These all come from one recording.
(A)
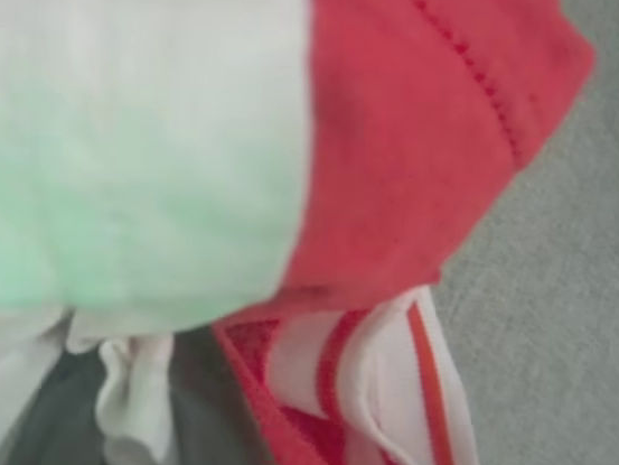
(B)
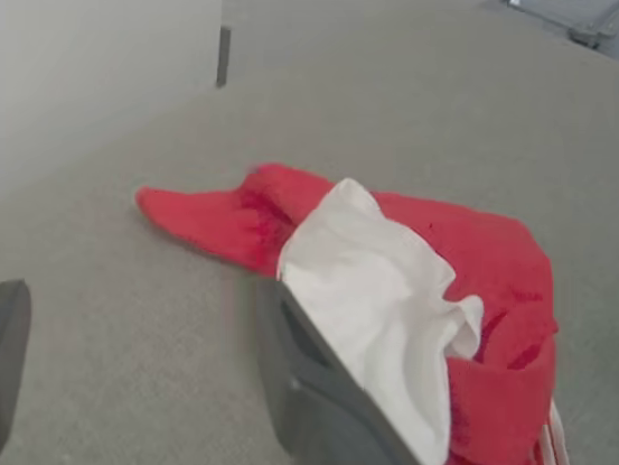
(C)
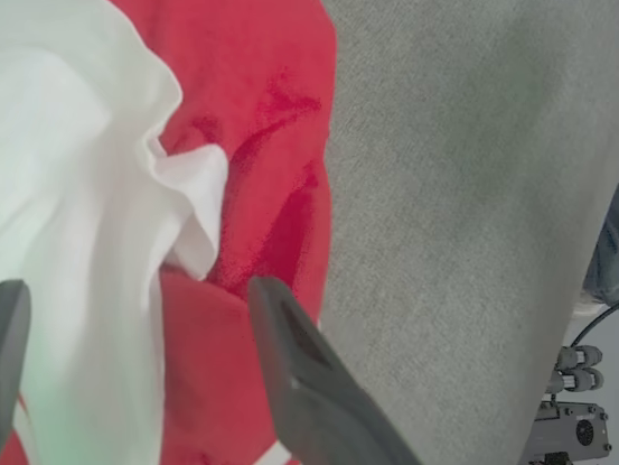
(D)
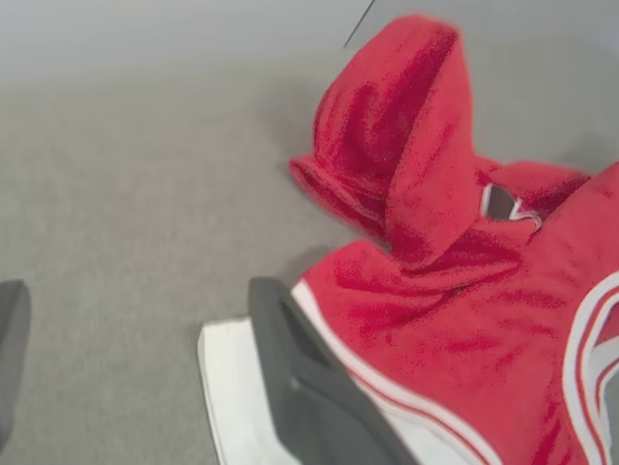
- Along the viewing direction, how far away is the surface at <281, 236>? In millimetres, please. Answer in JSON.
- {"result_mm": 325}
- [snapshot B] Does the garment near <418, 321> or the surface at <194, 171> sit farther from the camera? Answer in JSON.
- {"result": "surface at <194, 171>"}
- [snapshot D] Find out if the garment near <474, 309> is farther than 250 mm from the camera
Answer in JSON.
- {"result": true}
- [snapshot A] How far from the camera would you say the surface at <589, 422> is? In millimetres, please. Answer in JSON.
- {"result_mm": 164}
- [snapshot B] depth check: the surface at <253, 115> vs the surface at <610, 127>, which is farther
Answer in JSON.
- {"result": "surface at <610, 127>"}
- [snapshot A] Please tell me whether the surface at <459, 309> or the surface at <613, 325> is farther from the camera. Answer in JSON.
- {"result": "surface at <613, 325>"}
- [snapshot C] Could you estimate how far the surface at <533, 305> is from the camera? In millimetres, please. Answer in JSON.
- {"result_mm": 307}
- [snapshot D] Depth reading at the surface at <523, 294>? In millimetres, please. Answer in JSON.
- {"result_mm": 334}
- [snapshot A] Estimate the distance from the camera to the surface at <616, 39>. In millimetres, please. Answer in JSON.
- {"result_mm": 178}
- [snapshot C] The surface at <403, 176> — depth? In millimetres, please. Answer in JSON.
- {"result_mm": 266}
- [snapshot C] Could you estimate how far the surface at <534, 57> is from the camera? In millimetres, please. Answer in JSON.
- {"result_mm": 344}
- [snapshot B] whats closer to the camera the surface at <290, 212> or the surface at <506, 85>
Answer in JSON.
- {"result": "surface at <290, 212>"}
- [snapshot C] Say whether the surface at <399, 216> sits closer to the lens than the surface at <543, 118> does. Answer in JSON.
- {"result": true}
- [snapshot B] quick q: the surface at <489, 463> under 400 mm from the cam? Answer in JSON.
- {"result": true}
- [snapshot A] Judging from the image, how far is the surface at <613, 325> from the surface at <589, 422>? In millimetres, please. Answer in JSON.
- {"result_mm": 26}
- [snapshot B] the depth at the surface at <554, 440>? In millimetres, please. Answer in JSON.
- {"result_mm": 288}
